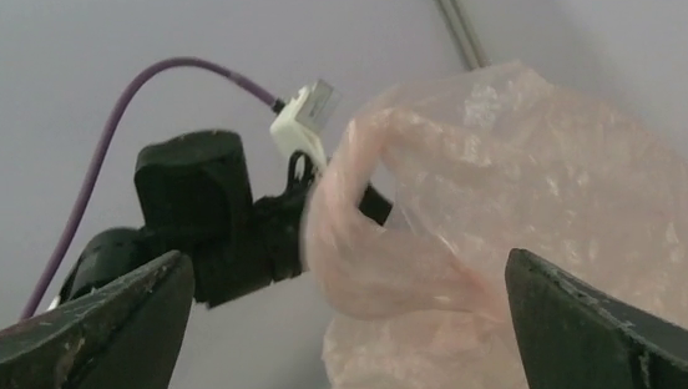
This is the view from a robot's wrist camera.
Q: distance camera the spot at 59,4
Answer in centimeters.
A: Looks like 63.2 centimeters.
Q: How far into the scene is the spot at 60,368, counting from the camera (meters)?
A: The depth is 0.084 meters.
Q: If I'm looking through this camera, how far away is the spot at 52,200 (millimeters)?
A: I'd say 675 millimeters.
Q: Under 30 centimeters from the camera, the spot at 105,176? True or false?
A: False.
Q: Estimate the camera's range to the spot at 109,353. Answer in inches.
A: It's about 3.9 inches away.
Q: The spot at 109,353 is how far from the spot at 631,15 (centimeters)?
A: About 77.6 centimeters, straight-line.
